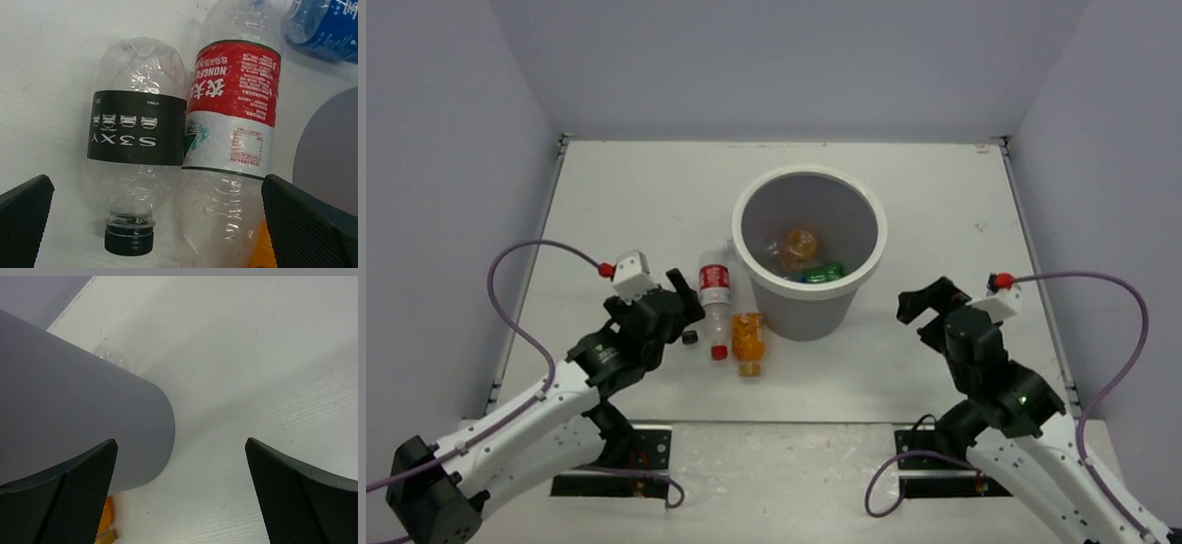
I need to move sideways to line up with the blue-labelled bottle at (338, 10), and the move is 13.5 centimetres right.
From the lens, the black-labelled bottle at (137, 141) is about 20.3 centimetres away.
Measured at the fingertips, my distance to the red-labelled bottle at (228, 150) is 8.5 centimetres.
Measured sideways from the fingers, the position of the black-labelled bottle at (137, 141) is 1.1 centimetres left.
